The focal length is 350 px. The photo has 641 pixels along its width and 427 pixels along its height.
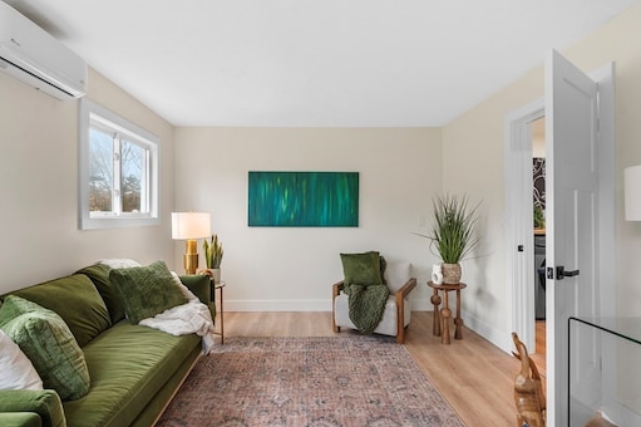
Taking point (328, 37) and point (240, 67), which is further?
point (240, 67)

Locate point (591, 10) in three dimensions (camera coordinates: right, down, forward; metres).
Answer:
(1.56, -1.17, 2.10)

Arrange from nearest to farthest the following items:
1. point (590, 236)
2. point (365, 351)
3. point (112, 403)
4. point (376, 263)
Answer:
point (112, 403) → point (590, 236) → point (365, 351) → point (376, 263)

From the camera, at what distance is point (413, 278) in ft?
13.8

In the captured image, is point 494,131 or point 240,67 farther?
point 494,131

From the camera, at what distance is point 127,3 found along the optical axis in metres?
1.91

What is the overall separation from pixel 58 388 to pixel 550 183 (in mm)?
2476

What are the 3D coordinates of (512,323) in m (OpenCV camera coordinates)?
(1.71, 0.98, 3.22)

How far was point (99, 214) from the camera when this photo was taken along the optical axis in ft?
9.98

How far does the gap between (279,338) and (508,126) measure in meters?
2.94

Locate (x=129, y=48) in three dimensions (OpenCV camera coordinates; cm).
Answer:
(-134, -115, 243)

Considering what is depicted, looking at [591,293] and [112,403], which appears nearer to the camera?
[112,403]

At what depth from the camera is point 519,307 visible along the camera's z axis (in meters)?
3.18

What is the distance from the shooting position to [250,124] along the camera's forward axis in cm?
444

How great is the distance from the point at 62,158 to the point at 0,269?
895 mm

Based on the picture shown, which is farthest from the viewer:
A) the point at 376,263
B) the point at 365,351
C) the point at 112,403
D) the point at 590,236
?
the point at 376,263

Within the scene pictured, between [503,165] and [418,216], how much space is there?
147cm

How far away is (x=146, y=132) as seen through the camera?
369 centimetres

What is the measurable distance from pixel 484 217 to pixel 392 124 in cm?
164

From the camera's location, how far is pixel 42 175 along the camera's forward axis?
7.45ft

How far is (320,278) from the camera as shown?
15.0ft

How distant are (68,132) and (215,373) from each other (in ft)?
7.03

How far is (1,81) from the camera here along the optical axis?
1.94 m
